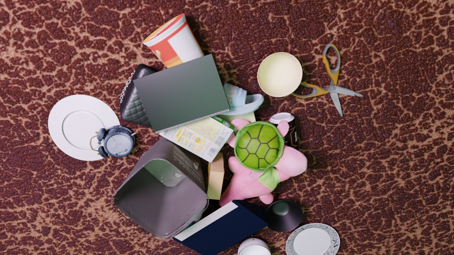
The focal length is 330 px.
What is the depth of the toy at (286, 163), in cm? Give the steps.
Opposite edges: (228, 159), (307, 159)
Real size ≈ 21.4 cm
Size in the image = 307 - 228 = 79 px
Distance = focal length × real size / size in the image = 330 × 21.4 / 79 = 89.4 cm
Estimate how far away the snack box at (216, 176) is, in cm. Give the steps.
Opposite edges: (219, 152), (217, 200)
Real size ≈ 14.1 cm
Size in the image = √((219 - 217)² + (200 - 152)²) = 48 px
Distance = focal length × real size / size in the image = 330 × 14.1 / 48 = 96.9 cm
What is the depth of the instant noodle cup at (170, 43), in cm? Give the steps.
Opposite edges: (143, 43), (187, 22)
Real size ≈ 12.6 cm
Size in the image = √((187 - 143)² + (43 - 22)²) = 49 px
Distance = focal length × real size / size in the image = 330 × 12.6 / 49 = 84.9 cm
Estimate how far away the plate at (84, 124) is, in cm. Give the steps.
Opposite edges: (47, 124), (120, 124)
Real size ≈ 21.1 cm
Size in the image = 120 - 47 = 73 px
Distance = focal length × real size / size in the image = 330 × 21.1 / 73 = 95.4 cm
